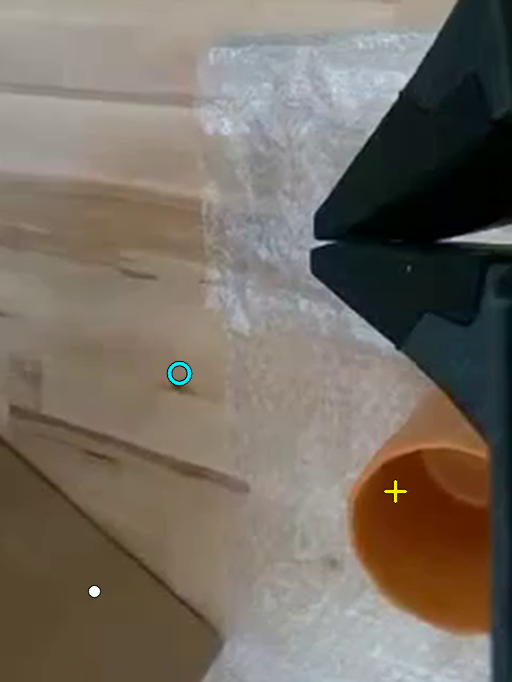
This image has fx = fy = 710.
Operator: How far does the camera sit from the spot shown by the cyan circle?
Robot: 45.7 cm from the camera.
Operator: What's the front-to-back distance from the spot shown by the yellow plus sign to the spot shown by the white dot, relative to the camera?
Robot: Depth difference is 10.4 cm.
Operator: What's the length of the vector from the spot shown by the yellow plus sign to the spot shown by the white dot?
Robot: roughly 22.0 cm
